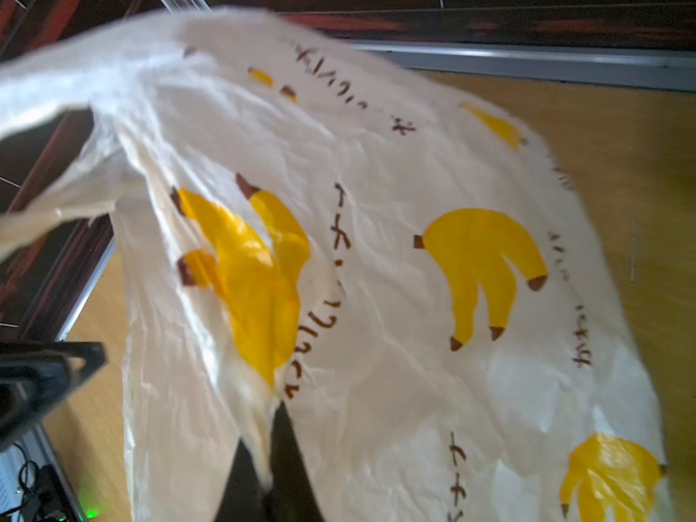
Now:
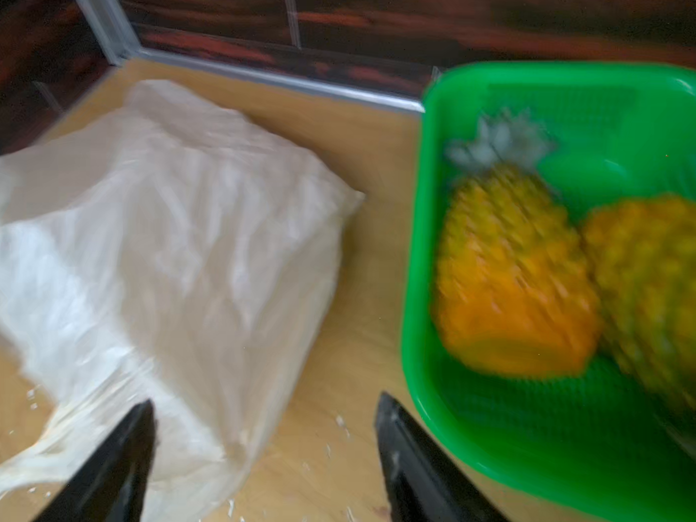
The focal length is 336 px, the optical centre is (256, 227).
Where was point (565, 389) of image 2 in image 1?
out of view
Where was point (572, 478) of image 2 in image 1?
out of view
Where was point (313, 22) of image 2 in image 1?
out of view
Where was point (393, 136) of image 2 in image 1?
[630, 138]
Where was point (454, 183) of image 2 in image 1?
out of view
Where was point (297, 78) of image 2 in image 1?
[444, 50]
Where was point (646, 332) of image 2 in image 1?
out of view
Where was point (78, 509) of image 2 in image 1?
on the gripper
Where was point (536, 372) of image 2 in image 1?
out of view
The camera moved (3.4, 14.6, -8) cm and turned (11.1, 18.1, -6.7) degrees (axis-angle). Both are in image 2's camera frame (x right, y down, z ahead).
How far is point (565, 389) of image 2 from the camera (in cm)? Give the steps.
Match in image 1: out of view, so can't triangulate
Depth by eye ≈ 28.2 cm
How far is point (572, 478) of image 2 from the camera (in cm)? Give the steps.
Match in image 1: out of view, so can't triangulate
Depth by eye ≈ 20.0 cm
